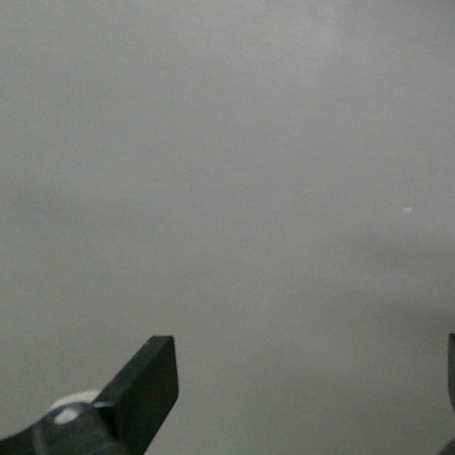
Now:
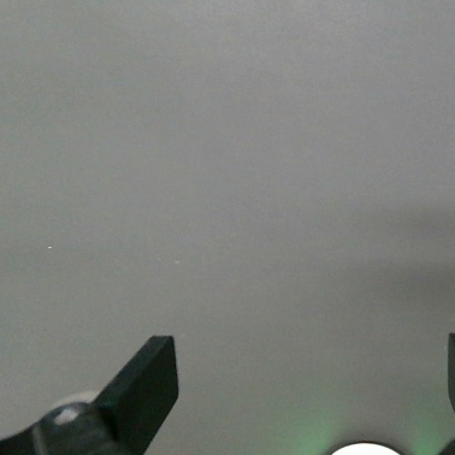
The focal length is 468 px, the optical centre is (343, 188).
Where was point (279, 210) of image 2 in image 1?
[88, 228]
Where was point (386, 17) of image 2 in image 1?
[232, 55]
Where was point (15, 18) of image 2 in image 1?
out of view
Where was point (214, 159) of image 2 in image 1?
[30, 160]
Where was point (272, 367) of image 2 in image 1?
[51, 395]
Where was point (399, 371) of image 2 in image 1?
[184, 426]
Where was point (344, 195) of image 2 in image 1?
[158, 228]
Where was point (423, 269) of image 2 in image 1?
[226, 323]
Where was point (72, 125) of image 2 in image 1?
out of view
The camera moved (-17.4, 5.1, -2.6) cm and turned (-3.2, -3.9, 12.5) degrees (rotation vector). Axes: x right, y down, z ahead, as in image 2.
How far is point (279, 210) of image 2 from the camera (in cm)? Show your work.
Same point in image 1: (88, 228)
Lens distortion: small
Without the rotation = (88, 228) rotated by (3.2, 3.9, -12.5) degrees = (140, 250)
Parallax in x = 140 − 279 = -139 px
Pixels from centre = 140 − 343 = -203 px
Depth = (focal length × move right − pixels from centre × move ahead) ÷ parallax = (468 × (-17.4) − (-203) × (-2.6)) ÷ (-139) = (-8143.2 − 527.8) ÷ (-139) = -8671 ÷ (-139) = 62.4 cm
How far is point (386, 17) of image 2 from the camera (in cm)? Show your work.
Same point in image 1: (232, 55)
Lens distortion: small
Without the rotation = (232, 55) rotated by (3.2, 3.9, -12.5) degrees = (235, 53)
Parallax in x = 235 − 386 = -151 px
Pixels from centre = 235 − 343 = -108 px
Depth = (focal length × move right − pixels from centre × move ahead) ÷ parallax = (468 × (-17.4) − (-108) × (-2.6)) ÷ (-151) = (-8143.2 − 280.8) ÷ (-151) = -8424 ÷ (-151) = 55.8 cm
